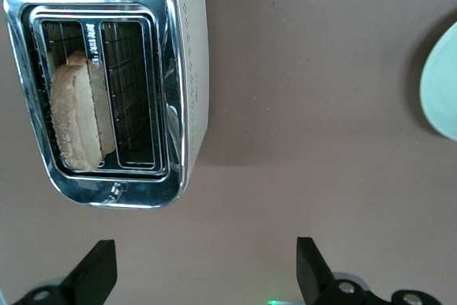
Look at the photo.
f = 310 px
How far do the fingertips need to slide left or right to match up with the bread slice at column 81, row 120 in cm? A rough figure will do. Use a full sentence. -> For the fingers to line up with the bread slice at column 81, row 120, the hand should shift 11 cm to the left.
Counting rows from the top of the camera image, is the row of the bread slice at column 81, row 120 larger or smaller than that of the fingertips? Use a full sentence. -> The row number is smaller for the bread slice at column 81, row 120.
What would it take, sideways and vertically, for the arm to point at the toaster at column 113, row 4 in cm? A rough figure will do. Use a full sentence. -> Before approaching the toaster at column 113, row 4, the arm must first move 8 cm to the left and 16 cm up.
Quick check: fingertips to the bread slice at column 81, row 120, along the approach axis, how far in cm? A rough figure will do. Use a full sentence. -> The fingertips would come level with the bread slice at column 81, row 120 after a forward move of 10 cm.
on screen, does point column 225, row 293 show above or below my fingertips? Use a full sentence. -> Point column 225, row 293 appears below the fingertips in the image.
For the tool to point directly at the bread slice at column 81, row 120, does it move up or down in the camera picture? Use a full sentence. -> To aim directly at the bread slice at column 81, row 120, the end effector must shift, in its own camera frame, up.
